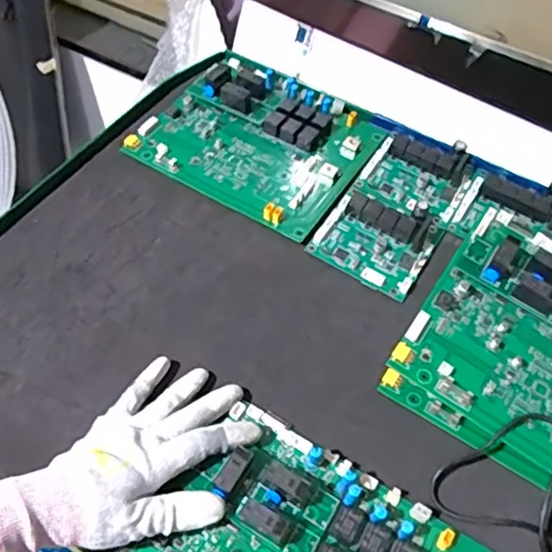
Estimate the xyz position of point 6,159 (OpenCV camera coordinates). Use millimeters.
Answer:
(-641, -277, 1400)

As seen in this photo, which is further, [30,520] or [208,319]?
[208,319]

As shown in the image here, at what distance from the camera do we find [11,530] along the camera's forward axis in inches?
12.17

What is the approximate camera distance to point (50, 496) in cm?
32.6

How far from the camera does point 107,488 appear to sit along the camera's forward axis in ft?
1.114

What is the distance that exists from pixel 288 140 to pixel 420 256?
0.176 metres

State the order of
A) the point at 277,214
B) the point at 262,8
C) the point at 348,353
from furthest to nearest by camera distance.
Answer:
the point at 262,8 → the point at 277,214 → the point at 348,353

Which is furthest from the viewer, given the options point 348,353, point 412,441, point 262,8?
point 262,8

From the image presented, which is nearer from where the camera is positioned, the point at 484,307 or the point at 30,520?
the point at 30,520

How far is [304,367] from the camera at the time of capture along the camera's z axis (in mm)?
452

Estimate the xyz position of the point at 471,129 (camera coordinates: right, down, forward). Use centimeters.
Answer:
(32.1, -24.1, 96.7)

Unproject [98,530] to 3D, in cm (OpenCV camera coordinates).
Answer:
(-10.1, 14.5, 33.5)

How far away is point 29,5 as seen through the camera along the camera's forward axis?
111.8 cm

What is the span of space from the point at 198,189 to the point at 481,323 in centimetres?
26.9

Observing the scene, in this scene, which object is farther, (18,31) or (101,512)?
(18,31)

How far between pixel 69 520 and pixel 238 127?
39.2 centimetres

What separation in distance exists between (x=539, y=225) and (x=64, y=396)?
426 millimetres

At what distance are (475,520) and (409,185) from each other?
0.296m

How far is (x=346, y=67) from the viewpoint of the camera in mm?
937

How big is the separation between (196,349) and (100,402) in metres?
0.080

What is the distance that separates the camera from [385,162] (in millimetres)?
570

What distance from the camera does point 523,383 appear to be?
1.376ft

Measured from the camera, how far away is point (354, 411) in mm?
430
